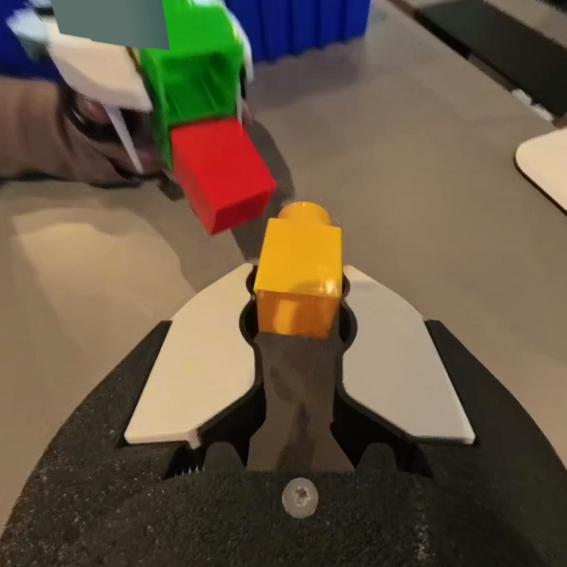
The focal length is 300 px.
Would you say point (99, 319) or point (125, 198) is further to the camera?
point (125, 198)

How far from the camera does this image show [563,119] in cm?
27.2

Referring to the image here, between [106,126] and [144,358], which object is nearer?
[144,358]

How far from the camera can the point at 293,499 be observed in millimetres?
50

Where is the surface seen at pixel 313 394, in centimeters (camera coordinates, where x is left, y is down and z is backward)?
(-1.7, 6.3, -16.7)

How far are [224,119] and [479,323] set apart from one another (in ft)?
0.594

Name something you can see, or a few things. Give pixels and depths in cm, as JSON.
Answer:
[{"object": "red block", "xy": [221, 172], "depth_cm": 12.2}, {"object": "yellow single-stud block", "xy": [299, 273], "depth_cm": 11.0}]

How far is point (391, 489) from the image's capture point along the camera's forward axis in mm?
47

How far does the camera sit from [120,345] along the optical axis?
190 mm

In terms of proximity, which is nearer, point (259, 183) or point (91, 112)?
point (259, 183)

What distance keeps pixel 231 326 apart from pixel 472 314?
0.163 meters

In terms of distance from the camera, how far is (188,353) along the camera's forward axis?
82 mm

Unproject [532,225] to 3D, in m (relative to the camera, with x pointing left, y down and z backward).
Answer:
(-0.184, -0.043, -0.212)

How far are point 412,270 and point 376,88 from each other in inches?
8.66

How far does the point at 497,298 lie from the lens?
18.7cm

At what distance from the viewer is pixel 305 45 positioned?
348mm

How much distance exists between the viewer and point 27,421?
0.565ft

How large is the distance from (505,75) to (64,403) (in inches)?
18.74
